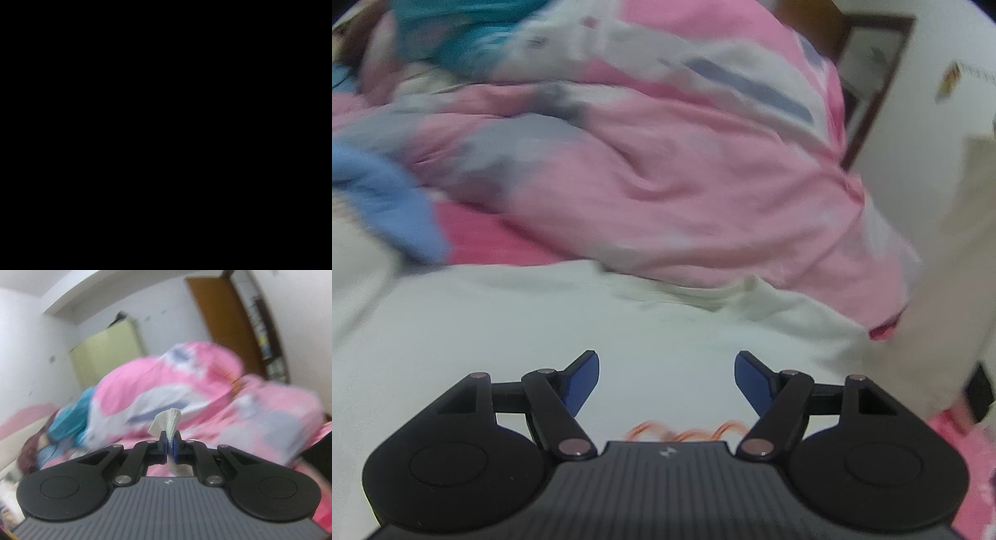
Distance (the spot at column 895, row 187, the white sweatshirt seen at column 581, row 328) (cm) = 188.1
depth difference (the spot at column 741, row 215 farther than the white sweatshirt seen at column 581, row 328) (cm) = 11.0
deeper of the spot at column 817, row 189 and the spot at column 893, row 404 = spot at column 817, row 189
